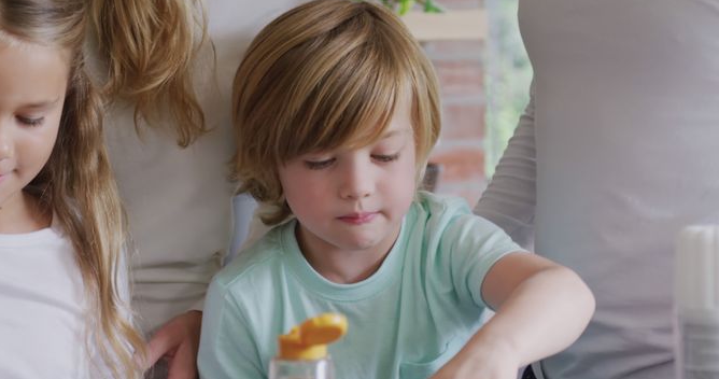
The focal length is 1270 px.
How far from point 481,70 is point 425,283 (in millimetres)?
1719

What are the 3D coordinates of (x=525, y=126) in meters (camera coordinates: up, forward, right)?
(0.08, 1.57, 0.21)

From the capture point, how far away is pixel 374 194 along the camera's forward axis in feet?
4.24

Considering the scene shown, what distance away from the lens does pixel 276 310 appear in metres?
1.34

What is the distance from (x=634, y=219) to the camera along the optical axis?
1.32 metres

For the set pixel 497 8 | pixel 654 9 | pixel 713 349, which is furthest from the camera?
pixel 497 8

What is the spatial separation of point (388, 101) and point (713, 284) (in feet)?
1.73

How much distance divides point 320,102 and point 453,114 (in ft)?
5.59

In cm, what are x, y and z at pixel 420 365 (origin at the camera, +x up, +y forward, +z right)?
(-18, 133, 6)

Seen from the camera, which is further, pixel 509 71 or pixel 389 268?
pixel 509 71

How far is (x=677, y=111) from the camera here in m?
1.27

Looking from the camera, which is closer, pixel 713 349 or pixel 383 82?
pixel 713 349

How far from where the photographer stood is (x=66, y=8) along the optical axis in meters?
1.35

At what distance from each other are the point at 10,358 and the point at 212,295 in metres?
0.22

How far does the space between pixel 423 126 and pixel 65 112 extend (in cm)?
40

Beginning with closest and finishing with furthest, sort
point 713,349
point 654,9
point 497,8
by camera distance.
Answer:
point 713,349, point 654,9, point 497,8

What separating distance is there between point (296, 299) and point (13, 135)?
0.34m

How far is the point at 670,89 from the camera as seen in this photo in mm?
1277

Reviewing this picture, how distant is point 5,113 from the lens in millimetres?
1269

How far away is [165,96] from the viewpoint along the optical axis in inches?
56.2

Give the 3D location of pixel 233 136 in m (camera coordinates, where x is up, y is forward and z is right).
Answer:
(0.06, 1.49, -0.15)

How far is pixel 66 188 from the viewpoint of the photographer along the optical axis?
1.43 metres

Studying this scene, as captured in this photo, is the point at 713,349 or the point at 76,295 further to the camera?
the point at 76,295
